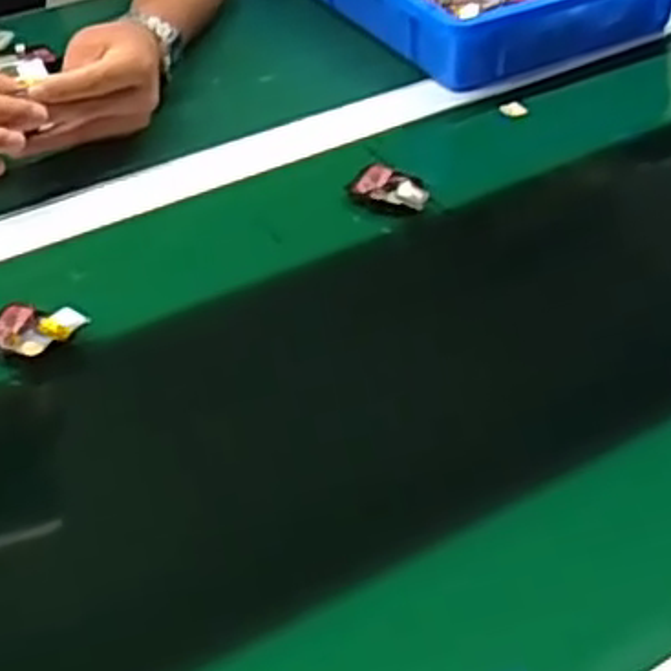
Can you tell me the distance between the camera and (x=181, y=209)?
0.683 metres

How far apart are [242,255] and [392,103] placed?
200 mm

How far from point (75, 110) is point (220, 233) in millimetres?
128

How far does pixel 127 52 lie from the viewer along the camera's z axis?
26.91 inches

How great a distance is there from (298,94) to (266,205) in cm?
15.5

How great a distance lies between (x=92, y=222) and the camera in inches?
26.24

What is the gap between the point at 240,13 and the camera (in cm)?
91.0

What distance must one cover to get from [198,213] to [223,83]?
16.8 cm

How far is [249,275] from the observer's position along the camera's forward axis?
25.34 inches

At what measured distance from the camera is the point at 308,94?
0.801 m

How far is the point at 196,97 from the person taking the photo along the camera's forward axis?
787 mm

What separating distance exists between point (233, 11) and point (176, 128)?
0.199 meters

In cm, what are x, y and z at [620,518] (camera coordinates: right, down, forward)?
(12.9, 8.2, 50.0)

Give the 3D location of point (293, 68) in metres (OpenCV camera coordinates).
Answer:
(-0.033, -0.208, 0.823)

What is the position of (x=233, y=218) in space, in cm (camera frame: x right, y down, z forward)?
(-6.5, -7.4, 67.4)

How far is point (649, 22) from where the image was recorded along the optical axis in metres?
0.848

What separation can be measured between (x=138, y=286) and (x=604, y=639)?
1.065 ft

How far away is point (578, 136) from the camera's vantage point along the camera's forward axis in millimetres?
802
